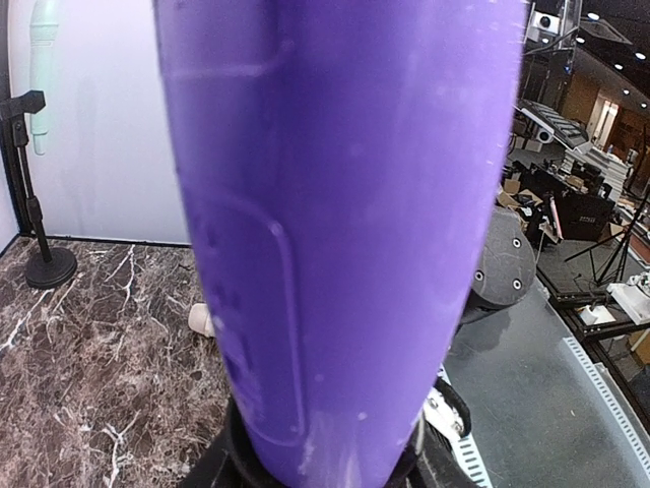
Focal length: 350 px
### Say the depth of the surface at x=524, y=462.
Maybe 36.3 centimeters.

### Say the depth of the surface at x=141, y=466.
Maybe 30.5 centimeters.

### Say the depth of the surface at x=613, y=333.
Maybe 60.5 centimeters.

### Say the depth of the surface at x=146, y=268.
Maybe 57.8 centimeters.

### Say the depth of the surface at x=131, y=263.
Maybe 58.2 centimeters.

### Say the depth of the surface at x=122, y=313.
Maybe 48.4 centimeters.

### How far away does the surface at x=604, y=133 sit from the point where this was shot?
Approximately 344.1 centimeters.

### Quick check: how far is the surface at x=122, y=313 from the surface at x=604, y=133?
Looks like 540.5 centimeters.

